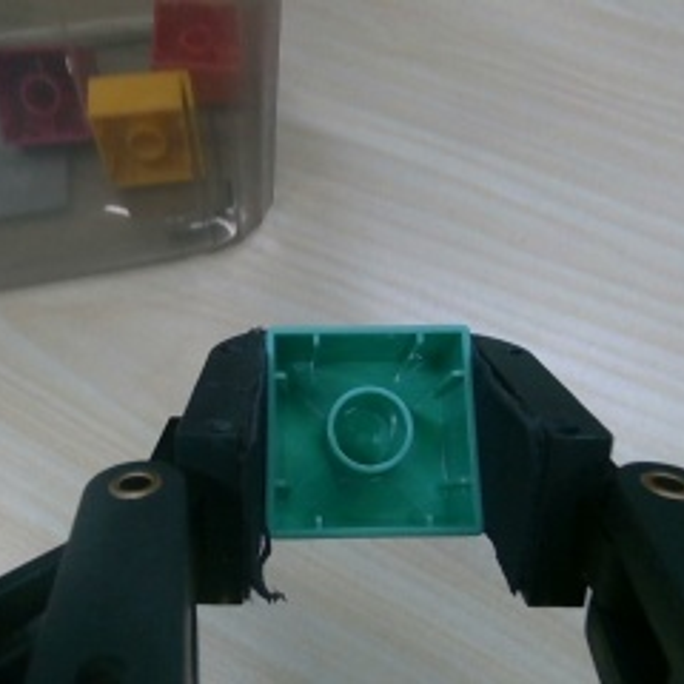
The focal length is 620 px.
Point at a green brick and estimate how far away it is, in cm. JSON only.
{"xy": [371, 431], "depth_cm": 9.4}
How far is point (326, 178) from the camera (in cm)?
23.2
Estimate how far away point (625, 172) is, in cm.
23.3
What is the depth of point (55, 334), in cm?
20.4
